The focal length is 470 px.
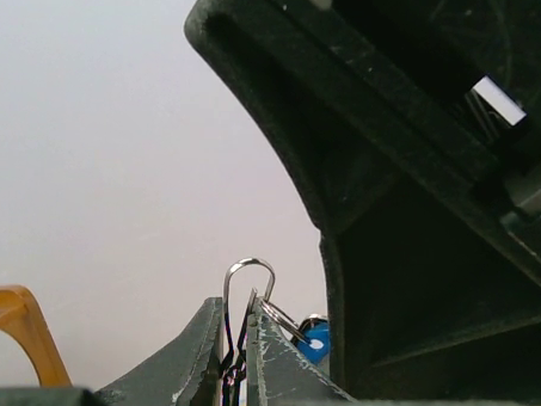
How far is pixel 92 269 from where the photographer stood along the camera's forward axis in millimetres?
615

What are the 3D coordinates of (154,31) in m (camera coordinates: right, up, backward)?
(-0.158, 0.232, -0.640)

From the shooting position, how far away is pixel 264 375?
0.084 metres

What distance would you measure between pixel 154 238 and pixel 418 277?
23.27 inches

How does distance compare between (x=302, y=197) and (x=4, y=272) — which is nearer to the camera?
(x=302, y=197)

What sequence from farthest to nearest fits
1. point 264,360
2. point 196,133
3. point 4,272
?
point 196,133 > point 4,272 > point 264,360

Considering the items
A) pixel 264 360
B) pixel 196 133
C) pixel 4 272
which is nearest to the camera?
pixel 264 360

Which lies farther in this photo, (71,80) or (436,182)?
(71,80)

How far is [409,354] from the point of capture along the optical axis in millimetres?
102

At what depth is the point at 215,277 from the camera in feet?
2.297

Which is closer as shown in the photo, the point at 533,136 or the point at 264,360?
the point at 533,136

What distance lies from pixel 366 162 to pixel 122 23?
0.623 meters

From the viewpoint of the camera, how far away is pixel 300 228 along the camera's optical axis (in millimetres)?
768

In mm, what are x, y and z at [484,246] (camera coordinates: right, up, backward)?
(41, -9, -90)

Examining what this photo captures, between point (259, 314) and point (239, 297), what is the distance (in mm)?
609

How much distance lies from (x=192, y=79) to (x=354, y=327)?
2.013 feet

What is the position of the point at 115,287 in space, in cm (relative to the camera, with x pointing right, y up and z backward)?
(-21.4, -11.6, -63.0)

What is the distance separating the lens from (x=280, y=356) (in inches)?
3.71

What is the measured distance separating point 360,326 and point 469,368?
2.8 cm

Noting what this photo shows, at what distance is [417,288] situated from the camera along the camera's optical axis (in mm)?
98

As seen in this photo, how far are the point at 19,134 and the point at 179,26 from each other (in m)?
0.258

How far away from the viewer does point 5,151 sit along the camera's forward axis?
0.559 metres

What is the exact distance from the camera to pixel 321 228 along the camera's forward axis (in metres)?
0.084
